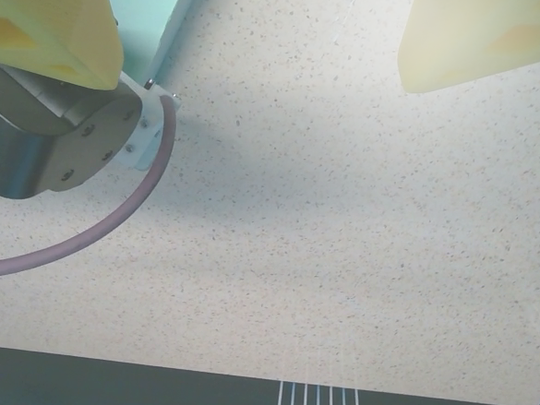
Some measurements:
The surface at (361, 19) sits 0.27 m from the camera.
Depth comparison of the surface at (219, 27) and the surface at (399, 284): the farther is the surface at (399, 284).
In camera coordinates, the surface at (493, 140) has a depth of 0.31 m.
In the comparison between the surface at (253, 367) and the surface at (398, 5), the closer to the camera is the surface at (398, 5).
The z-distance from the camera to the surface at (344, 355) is 0.49 m.
